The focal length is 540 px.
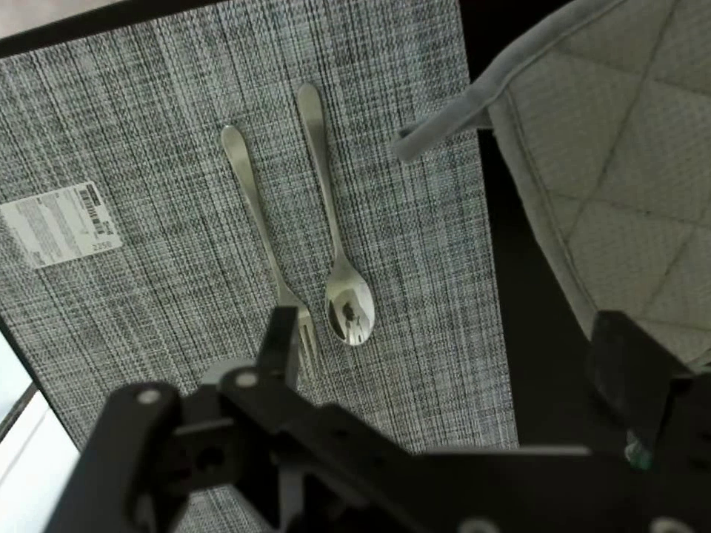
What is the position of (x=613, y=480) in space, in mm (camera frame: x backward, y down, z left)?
(-90, 35, -42)

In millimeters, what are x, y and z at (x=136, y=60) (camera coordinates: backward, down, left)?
(-296, -114, 121)

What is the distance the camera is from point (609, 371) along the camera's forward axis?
5.89 inches

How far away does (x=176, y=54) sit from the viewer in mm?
297

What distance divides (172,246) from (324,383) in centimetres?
14.8

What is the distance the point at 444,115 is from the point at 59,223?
247 mm

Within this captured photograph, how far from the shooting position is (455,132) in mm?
222

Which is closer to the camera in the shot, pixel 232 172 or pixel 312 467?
pixel 312 467

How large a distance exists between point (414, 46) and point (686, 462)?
10.64 inches

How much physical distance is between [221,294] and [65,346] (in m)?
0.115

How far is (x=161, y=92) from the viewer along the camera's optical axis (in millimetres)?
305

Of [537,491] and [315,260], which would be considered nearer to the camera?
[537,491]

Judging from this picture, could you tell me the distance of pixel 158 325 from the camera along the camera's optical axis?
0.366m

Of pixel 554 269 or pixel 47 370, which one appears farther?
pixel 47 370

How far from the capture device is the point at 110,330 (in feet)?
1.194

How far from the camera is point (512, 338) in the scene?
403 mm

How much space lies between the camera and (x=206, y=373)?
1.268 ft
